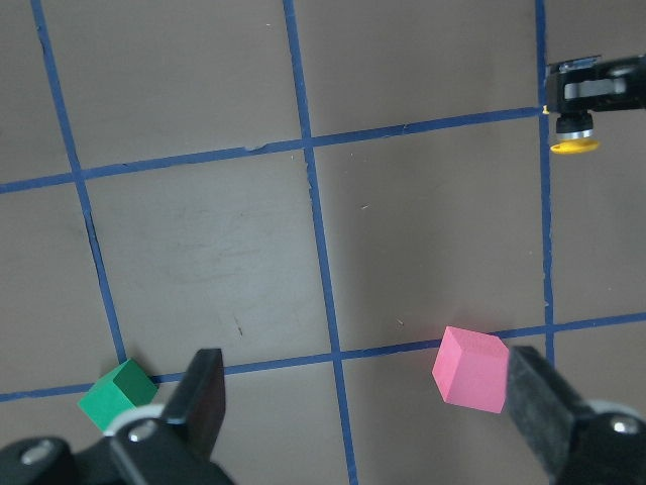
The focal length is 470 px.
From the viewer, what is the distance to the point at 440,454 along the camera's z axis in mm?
553

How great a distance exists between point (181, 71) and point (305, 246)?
0.690ft

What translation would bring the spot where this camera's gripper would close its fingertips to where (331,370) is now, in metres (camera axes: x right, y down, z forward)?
(-0.011, 0.106, 0.370)

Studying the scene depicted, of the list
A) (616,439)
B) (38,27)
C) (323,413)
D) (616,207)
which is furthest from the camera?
(323,413)

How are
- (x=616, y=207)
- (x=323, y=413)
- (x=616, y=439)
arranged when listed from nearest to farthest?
1. (x=616, y=439)
2. (x=616, y=207)
3. (x=323, y=413)

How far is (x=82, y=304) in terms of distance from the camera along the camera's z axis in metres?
0.509

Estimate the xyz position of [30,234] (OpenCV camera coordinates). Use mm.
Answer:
(-314, -6, 491)

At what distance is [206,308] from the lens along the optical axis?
51.1 centimetres

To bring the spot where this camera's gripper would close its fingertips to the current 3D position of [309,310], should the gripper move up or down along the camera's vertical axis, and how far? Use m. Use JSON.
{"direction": "down", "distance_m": 0.037}

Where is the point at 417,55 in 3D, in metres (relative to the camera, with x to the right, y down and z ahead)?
(0.083, -0.179, 0.455)

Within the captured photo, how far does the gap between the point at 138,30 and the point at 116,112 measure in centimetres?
8.1

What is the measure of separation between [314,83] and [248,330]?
0.882ft

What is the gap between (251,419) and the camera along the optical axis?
542 millimetres

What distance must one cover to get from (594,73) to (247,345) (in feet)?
1.335

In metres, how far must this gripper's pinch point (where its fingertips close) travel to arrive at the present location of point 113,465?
0.086

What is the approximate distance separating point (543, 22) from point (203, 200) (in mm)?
375

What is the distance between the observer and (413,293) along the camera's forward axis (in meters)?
0.509

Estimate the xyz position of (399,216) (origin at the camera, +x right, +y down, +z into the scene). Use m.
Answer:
(0.070, -0.025, 0.490)

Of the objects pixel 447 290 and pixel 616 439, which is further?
pixel 447 290

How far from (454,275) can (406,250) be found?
60 millimetres

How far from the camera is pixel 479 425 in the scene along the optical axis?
0.546m

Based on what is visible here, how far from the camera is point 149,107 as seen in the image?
0.464m

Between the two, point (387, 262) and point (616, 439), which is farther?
point (387, 262)

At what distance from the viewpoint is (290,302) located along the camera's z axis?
0.510 m

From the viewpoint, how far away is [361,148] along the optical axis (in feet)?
1.556

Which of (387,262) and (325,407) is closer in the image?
(387,262)

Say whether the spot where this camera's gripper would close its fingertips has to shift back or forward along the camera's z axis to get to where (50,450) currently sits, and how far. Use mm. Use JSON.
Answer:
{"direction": "back", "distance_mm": 66}
